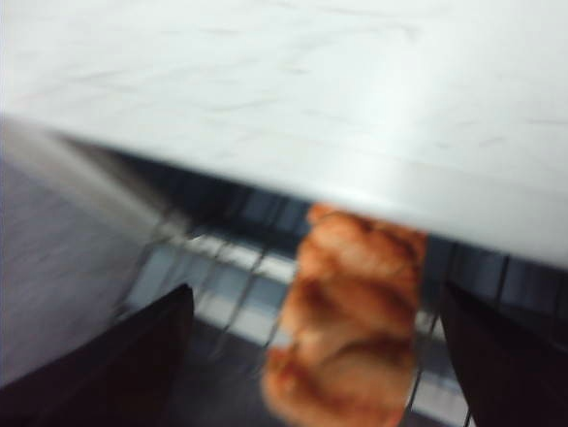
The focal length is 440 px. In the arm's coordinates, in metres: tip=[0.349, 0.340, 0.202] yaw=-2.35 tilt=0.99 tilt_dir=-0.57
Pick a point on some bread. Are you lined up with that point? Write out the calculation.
Bread: at (351, 314)
Where the gripper would land if lowered straight down: (353, 339)
Gap right in the image ~ -0.001 m
Gap up in the image ~ 0.009 m
Image right, in the arm's axes = (cos(yaw), sin(yaw)) = (cos(-2.35), sin(-2.35)) = (-0.703, -0.711)
Image up, in the arm's axes = (-sin(yaw), cos(yaw)) = (0.711, -0.703)
Move = gap right * image right + gap up * image up = -0.001 * (-0.703, -0.711) + 0.009 * (0.711, -0.703) = (0.007, -0.006) m
Goal = tip + move = (0.349, 0.340) + (0.007, -0.006) = (0.356, 0.334) m
Length of the move = sqrt(0.007**2 + (-0.006)**2) = 0.009 m
Lined up (within 0.02 m)? 0.009 < 0.02, so yes
